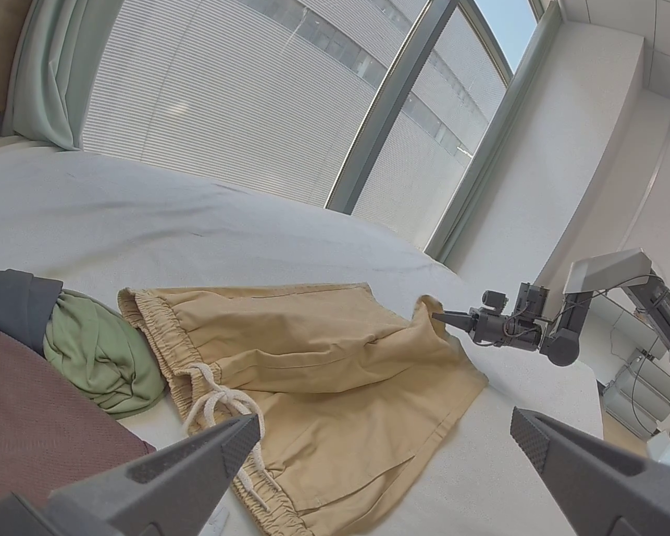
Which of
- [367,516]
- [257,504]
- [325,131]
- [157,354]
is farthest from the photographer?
[325,131]

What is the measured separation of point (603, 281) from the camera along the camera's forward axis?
1.002ft

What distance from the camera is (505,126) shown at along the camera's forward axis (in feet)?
5.647

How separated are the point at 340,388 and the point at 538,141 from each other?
2.342 meters

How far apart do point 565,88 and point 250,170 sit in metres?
2.413

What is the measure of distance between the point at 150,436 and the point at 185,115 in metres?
1.209

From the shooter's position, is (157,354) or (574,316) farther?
(574,316)

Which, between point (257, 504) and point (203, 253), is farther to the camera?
point (203, 253)

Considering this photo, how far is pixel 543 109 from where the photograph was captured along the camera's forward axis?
157.4 centimetres

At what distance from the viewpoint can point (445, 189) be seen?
6.587 feet

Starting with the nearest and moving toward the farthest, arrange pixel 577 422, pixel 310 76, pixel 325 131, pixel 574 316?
pixel 574 316 < pixel 577 422 < pixel 310 76 < pixel 325 131

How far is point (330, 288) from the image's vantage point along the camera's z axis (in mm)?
552

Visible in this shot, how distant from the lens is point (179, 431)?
0.194 m

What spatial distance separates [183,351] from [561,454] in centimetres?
27.0

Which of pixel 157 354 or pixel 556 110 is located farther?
pixel 556 110

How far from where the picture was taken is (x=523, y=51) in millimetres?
1566

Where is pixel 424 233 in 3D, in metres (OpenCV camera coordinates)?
(0.732, -0.290, 2.135)

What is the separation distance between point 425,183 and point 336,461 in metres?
1.925

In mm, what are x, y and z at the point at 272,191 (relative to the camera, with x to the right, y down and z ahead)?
(-331, -393, 1387)

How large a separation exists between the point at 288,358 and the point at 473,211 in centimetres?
216.7

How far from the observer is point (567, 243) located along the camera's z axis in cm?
180.9

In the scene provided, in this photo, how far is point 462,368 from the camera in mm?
455

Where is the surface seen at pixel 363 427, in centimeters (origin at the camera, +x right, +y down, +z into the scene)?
(2.7, 17.5, 26.8)
